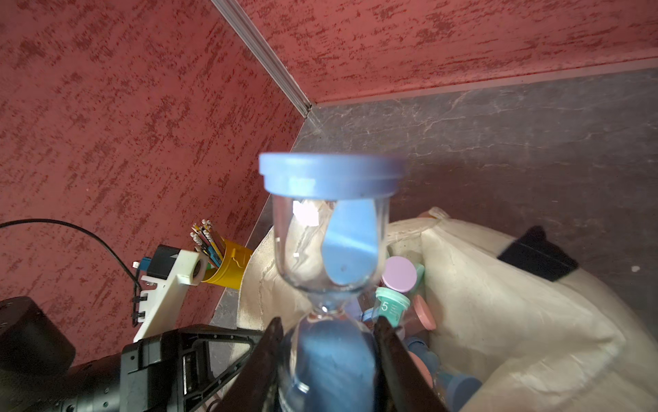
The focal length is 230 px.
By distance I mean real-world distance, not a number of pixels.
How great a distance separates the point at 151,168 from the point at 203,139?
5.15 inches

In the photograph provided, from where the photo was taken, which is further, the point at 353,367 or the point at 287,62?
the point at 287,62

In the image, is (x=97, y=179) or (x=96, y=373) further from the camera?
(x=97, y=179)

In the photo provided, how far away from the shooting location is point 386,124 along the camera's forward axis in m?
0.549

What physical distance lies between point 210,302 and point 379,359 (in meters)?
0.693

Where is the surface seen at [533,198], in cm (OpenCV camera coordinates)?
(30.5, -0.5, 33.6)

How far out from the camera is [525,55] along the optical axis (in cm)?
40.9

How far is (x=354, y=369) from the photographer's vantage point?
0.072 m

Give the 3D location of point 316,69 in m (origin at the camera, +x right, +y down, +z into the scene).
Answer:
(-0.025, -0.346, 0.646)

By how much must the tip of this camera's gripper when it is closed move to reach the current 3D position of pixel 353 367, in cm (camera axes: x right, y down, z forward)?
(0.8, -0.3, -2.3)

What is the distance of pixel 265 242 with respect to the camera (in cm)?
24.7

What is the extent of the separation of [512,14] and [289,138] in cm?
59.7

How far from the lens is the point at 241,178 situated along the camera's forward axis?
0.665m

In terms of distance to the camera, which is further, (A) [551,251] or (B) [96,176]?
(B) [96,176]

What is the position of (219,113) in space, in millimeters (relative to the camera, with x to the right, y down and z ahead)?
(-271, -213, 595)

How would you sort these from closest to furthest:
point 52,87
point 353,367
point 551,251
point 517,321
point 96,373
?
1. point 353,367
2. point 551,251
3. point 96,373
4. point 517,321
5. point 52,87

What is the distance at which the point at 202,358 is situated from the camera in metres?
0.228

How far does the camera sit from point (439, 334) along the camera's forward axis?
0.316m

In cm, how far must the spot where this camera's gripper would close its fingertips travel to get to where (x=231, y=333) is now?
18.1

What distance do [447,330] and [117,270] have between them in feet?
2.051

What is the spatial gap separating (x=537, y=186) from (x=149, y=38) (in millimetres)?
742

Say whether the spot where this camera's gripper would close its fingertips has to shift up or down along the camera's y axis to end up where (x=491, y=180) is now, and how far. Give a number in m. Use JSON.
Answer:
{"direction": "up", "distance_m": 0.083}

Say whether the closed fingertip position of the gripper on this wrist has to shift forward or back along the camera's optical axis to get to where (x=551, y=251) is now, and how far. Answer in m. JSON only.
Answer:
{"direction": "forward", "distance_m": 0.063}

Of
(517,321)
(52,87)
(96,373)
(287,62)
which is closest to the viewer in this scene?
(96,373)

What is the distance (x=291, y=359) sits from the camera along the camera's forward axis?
74mm

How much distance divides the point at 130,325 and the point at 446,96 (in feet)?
2.732

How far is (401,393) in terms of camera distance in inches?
2.53
